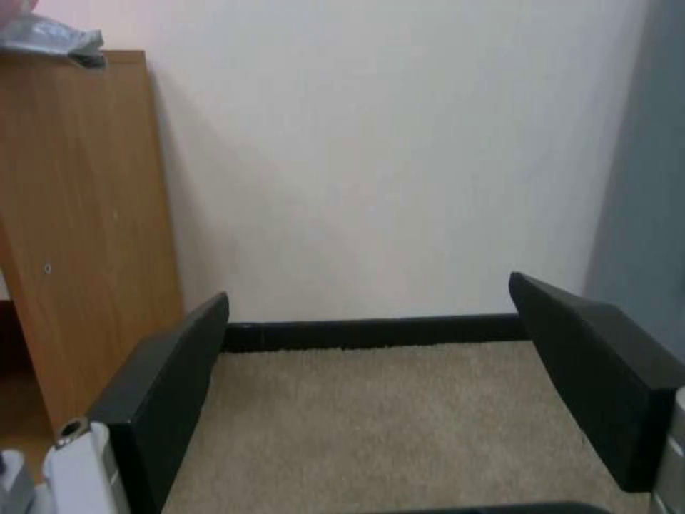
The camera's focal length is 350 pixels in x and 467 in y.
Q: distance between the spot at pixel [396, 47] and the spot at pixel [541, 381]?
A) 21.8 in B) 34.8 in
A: A)
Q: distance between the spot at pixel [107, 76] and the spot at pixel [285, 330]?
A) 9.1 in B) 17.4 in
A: B)
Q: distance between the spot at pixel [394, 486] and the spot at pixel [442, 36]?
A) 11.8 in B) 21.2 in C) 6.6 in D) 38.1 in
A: B)
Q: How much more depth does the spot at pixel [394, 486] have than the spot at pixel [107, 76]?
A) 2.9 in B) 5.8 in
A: A)
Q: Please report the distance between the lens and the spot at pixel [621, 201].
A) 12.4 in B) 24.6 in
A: B)
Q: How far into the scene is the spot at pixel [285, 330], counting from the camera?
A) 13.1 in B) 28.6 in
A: B)
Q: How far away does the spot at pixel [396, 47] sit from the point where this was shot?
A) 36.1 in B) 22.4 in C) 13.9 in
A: B)
